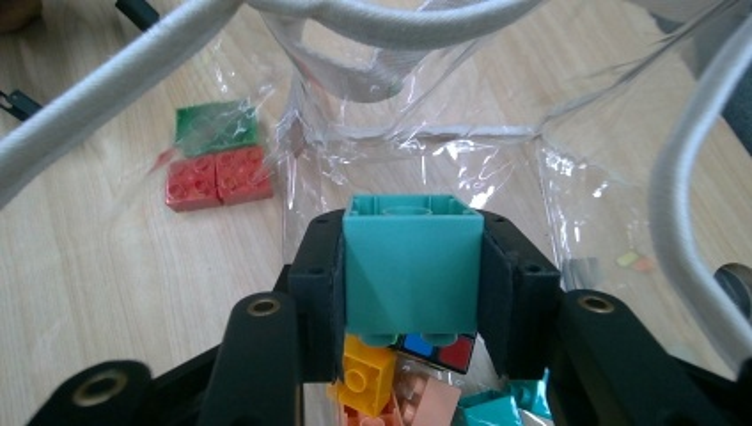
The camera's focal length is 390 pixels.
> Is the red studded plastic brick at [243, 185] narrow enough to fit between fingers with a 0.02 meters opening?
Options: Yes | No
No
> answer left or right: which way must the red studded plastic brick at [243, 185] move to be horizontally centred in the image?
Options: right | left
right
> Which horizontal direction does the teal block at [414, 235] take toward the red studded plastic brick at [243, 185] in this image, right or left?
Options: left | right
left
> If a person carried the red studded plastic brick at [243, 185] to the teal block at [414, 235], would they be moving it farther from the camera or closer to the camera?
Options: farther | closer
closer
